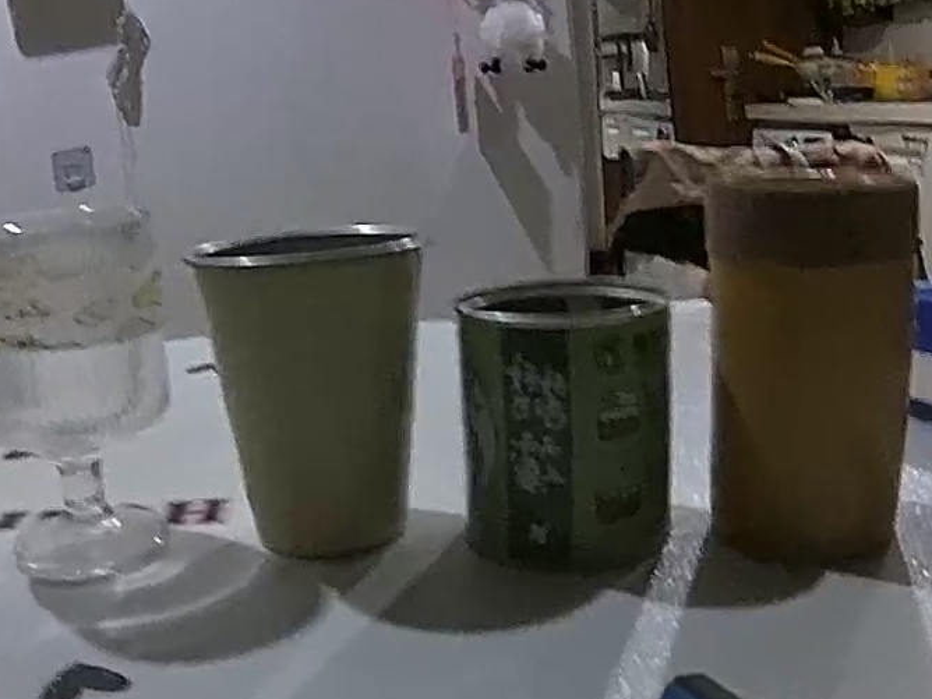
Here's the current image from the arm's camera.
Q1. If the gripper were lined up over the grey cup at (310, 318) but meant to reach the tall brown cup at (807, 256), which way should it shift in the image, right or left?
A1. right

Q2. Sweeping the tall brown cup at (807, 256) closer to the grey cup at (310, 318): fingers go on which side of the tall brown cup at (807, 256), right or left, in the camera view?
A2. right

